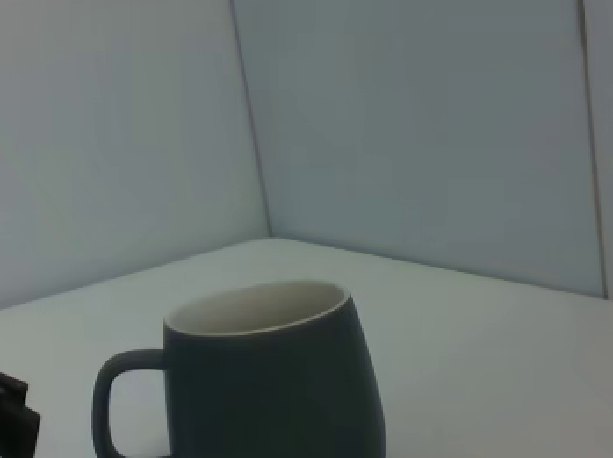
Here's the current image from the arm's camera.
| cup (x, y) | (x=276, y=411) |
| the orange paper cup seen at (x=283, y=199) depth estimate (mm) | not found |
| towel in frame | false |
